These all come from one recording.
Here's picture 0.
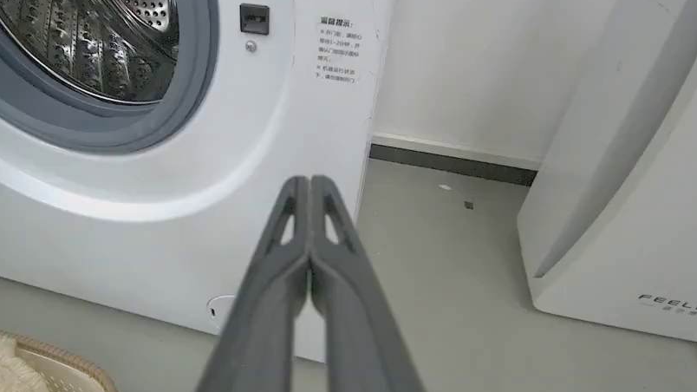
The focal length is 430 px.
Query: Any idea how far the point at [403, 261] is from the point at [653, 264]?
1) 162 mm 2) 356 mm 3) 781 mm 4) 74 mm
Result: 2
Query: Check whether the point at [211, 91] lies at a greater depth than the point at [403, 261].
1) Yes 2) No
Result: 2
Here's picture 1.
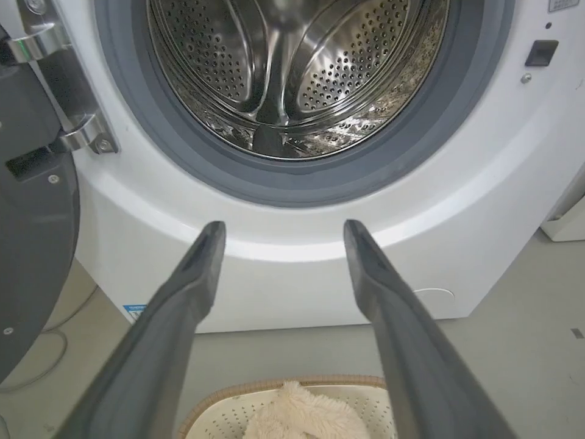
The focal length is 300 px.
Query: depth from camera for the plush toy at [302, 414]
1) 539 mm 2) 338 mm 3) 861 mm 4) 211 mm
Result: 2
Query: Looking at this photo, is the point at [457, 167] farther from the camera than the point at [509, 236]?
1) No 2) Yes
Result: 1
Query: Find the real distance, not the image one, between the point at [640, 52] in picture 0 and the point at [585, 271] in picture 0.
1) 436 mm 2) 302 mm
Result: 2
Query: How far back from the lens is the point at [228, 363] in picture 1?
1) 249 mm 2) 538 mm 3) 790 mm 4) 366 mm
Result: 2
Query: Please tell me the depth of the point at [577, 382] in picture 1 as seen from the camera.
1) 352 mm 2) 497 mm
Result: 2
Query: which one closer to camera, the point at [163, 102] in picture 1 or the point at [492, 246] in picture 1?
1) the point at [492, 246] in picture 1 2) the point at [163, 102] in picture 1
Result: 2
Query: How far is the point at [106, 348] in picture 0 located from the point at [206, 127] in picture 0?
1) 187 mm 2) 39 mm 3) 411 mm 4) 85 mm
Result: 3
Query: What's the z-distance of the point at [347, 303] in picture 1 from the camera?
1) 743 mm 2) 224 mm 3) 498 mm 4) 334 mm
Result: 3
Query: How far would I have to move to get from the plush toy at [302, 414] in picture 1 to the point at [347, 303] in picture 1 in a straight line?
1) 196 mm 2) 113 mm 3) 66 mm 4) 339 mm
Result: 1
